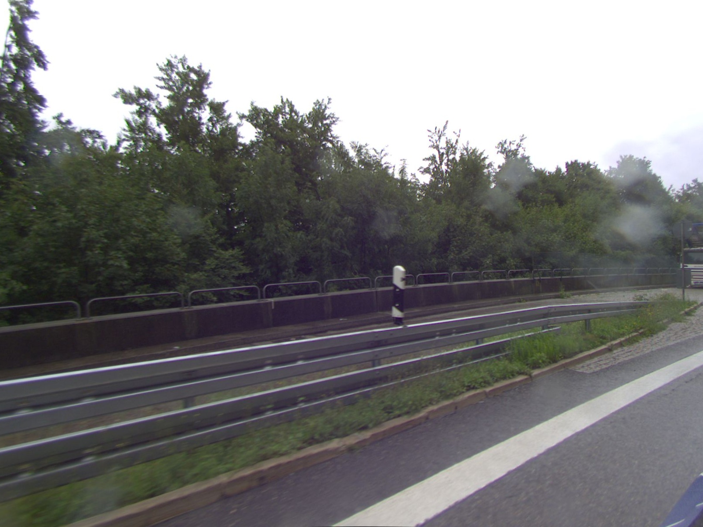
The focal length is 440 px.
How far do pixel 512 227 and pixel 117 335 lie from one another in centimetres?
2458

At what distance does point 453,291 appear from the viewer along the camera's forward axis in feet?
54.3

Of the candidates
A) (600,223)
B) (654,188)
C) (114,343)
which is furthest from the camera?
(654,188)

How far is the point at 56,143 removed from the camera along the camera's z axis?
61.0ft

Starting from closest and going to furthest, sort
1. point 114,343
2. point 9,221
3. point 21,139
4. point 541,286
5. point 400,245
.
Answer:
1. point 114,343
2. point 9,221
3. point 21,139
4. point 541,286
5. point 400,245

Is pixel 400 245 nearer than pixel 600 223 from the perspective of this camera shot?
Yes

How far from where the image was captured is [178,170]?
18.7 metres

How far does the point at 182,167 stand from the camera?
18.5 metres

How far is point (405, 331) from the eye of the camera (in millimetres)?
11310

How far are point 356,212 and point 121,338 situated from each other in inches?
446

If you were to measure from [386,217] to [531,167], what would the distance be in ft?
103

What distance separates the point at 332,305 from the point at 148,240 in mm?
6421

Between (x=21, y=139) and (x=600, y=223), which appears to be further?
(x=600, y=223)

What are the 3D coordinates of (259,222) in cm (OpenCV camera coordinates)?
(-425, -180, 2018)

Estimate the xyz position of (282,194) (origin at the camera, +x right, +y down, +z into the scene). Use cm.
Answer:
(-303, -292, 1921)

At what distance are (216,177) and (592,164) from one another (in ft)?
163

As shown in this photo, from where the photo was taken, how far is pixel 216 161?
2233 centimetres

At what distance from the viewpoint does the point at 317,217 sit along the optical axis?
18.9 metres

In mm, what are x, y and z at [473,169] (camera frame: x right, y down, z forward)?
(7827, -5799, 27666)

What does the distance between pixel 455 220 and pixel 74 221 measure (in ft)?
61.0

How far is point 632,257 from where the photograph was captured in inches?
1425

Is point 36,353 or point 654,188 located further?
point 654,188

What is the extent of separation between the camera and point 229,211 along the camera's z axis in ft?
78.2
